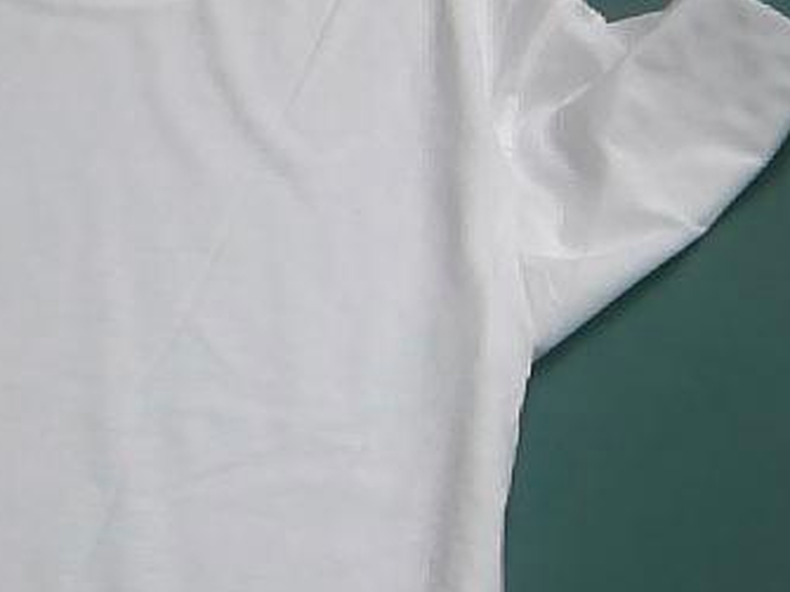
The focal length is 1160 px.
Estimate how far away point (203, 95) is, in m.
0.537
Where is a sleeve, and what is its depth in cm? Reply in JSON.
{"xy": [637, 123], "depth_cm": 53.0}
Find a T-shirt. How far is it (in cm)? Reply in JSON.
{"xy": [123, 296], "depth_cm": 47.6}
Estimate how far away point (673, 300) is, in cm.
47.9
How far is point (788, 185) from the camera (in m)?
0.512
